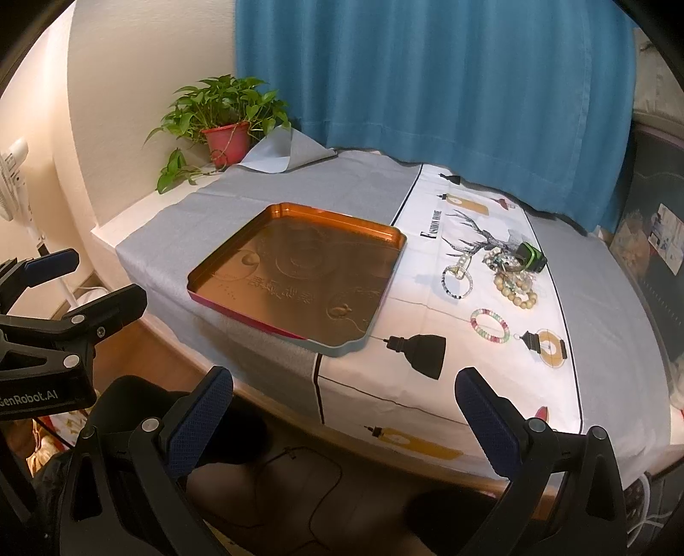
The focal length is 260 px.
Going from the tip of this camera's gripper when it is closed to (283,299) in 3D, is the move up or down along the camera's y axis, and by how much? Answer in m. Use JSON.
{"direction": "up", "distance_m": 0.025}

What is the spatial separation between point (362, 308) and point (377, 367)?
0.256 feet

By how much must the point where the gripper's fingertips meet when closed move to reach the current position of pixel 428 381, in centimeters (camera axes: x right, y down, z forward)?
(8.2, 5.3, 10.8)

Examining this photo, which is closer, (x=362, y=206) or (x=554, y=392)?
(x=554, y=392)

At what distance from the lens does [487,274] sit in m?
0.362

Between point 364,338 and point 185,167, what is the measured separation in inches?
29.45

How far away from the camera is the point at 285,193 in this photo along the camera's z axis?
53.5 cm

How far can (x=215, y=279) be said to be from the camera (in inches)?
13.12

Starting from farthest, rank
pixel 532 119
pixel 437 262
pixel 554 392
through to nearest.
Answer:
1. pixel 532 119
2. pixel 437 262
3. pixel 554 392

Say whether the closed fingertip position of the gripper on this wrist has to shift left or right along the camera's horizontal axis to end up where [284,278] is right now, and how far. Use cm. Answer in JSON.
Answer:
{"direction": "left", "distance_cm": 7.7}

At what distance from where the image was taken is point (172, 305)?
34.9cm

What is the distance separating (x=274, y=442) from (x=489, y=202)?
0.855 meters

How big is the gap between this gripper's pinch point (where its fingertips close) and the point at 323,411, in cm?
24.2

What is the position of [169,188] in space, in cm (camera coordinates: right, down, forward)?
(-50.9, -29.7, 61.1)

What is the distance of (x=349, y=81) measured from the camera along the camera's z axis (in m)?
0.574

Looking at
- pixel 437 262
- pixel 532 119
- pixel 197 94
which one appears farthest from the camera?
pixel 197 94

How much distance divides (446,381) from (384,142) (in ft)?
2.339

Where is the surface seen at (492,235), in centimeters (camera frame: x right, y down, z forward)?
(29.6, -10.8, 45.5)

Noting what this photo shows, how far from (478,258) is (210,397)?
42.0 cm

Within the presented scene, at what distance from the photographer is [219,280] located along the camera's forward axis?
13.07 inches

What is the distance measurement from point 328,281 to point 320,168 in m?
0.463

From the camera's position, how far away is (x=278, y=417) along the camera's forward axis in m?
0.624

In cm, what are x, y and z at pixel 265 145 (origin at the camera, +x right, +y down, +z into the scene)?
(-22.8, -42.4, 66.9)

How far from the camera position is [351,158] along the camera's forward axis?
0.746 meters

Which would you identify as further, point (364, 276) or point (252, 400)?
point (252, 400)

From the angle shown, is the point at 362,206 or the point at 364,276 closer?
the point at 364,276

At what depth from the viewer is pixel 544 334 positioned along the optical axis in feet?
0.906
